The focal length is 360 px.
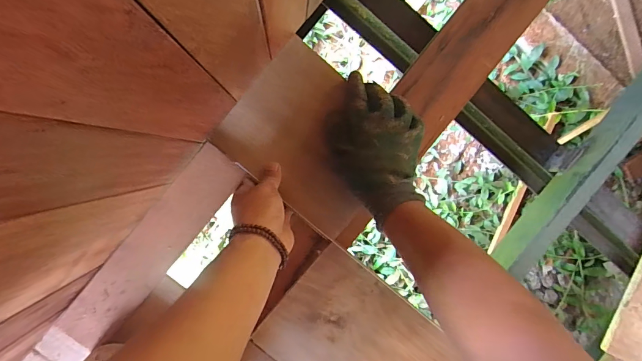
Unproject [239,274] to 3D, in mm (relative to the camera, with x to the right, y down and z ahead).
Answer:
(-75, 86, 327)

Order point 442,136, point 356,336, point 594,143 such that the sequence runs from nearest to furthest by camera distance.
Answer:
point 356,336
point 594,143
point 442,136

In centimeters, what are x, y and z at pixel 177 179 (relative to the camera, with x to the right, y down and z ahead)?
(-17.5, -0.1, 43.5)

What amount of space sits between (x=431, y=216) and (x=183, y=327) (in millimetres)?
250

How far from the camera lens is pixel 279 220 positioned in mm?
391

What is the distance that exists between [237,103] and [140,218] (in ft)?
0.601

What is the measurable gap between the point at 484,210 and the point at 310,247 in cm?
120.0

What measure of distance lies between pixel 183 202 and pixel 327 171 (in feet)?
0.599

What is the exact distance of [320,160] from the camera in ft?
1.476

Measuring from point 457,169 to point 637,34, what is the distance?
1086 mm

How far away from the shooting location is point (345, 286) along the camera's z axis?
473mm

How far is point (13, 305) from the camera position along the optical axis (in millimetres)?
283

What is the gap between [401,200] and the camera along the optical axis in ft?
1.323

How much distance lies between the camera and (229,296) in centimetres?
30.7

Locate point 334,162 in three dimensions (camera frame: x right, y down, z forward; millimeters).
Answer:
(17, -23, 446)

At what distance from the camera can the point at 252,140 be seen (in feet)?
1.483

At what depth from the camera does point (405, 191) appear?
409 millimetres

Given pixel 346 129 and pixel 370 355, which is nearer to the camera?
pixel 346 129

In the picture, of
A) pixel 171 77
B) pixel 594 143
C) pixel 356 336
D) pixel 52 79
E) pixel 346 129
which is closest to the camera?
pixel 52 79

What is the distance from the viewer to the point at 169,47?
205 mm

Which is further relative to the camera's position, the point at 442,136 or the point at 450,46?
the point at 442,136

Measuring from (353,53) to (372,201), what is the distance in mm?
1218

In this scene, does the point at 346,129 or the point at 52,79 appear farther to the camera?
the point at 346,129
